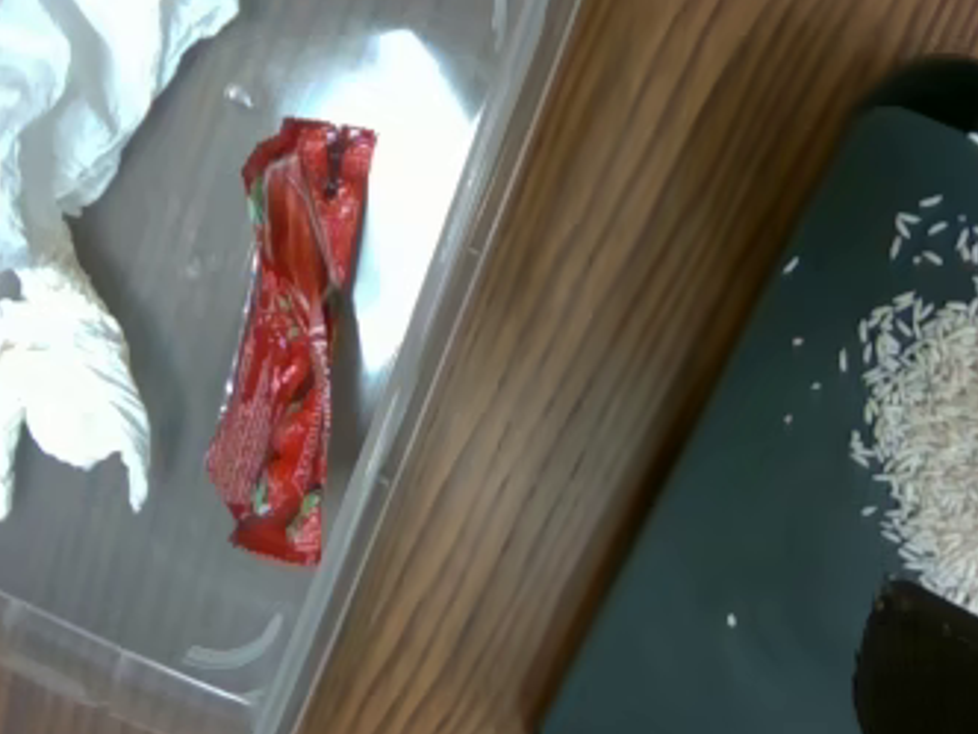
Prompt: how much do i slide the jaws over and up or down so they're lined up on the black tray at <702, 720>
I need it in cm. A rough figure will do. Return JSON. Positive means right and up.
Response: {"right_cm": 10, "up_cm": -20}

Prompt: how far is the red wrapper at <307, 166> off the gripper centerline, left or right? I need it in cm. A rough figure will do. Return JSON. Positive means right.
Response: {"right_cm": -3}

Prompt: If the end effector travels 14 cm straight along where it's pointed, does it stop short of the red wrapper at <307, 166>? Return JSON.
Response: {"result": true}

